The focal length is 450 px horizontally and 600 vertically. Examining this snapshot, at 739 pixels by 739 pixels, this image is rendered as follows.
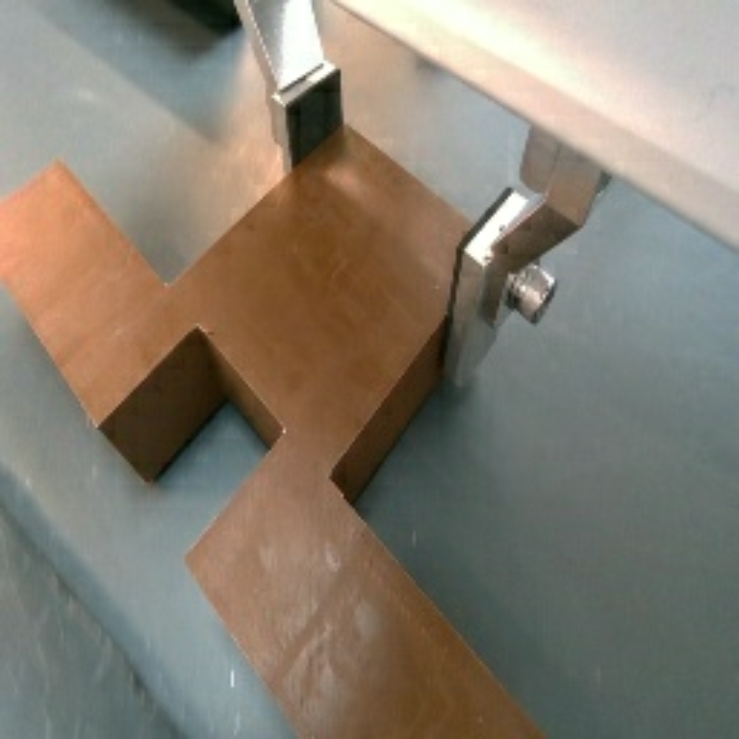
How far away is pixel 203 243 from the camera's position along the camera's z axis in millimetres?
171

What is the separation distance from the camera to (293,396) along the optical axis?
117mm

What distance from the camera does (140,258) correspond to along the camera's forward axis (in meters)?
0.134

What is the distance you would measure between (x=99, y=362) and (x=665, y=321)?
184 millimetres

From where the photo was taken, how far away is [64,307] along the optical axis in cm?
12.6

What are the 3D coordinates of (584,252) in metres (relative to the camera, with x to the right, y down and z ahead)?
(0.086, -0.034, 0.172)

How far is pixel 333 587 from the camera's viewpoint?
9.7cm

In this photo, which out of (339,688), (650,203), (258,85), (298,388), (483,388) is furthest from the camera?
(258,85)

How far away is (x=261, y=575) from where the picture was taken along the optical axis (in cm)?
9.8

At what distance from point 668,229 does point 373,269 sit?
0.128 metres

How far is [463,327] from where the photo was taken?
125 mm

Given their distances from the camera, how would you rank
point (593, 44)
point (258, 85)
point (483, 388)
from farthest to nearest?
1. point (258, 85)
2. point (483, 388)
3. point (593, 44)

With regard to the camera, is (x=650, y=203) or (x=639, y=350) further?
(x=650, y=203)

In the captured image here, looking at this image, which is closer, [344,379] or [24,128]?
[344,379]

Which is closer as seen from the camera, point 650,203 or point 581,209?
point 581,209

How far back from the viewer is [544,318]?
16.0 centimetres

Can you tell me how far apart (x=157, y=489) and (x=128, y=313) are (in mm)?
40

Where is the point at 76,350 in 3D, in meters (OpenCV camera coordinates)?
(-0.077, -0.004, 0.121)

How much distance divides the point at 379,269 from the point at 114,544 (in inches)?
3.84

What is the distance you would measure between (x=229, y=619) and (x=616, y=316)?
0.147 meters

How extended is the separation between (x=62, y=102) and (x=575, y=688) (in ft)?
0.845

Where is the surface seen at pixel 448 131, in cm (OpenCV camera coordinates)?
(3.8, -7.8, 19.6)

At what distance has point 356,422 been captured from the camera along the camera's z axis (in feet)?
0.374
